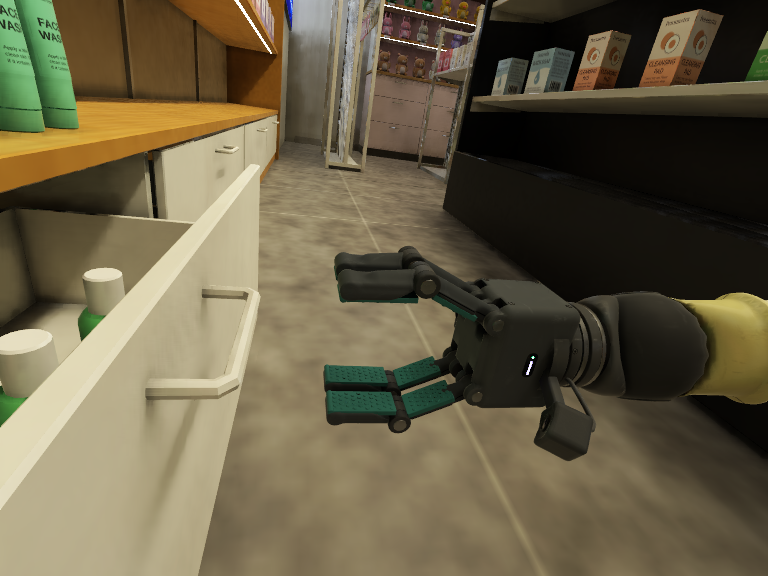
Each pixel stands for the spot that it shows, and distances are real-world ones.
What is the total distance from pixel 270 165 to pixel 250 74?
740 mm

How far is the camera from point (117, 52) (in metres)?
1.22

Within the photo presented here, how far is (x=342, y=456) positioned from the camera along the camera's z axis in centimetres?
53.9

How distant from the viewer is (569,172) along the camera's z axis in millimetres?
1713

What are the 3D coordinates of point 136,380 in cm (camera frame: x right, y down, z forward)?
(-10.8, 4.0, 17.0)

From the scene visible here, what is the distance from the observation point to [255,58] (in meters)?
2.87

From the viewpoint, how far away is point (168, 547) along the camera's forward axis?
234 millimetres

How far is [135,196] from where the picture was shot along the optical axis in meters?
0.61

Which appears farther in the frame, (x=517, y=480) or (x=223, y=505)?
(x=517, y=480)

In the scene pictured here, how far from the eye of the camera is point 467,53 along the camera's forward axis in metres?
3.03

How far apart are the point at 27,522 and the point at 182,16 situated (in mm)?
2321

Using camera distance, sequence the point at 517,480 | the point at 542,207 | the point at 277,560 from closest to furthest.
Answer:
the point at 277,560 < the point at 517,480 < the point at 542,207

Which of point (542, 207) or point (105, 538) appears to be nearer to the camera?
point (105, 538)

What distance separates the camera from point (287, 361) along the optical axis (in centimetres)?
71.9

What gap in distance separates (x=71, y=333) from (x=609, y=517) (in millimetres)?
782

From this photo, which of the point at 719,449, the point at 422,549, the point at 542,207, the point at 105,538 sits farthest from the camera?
the point at 542,207

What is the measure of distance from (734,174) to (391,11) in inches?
176.25

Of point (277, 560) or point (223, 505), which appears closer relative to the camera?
point (277, 560)

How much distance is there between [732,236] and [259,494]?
0.92 metres

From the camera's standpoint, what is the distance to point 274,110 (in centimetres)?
282.4

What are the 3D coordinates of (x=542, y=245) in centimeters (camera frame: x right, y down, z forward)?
(53.0, -14.2, 130.0)

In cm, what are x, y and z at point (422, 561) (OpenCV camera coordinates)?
(4.2, 29.9, 42.5)

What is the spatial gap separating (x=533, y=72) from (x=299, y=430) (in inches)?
61.49
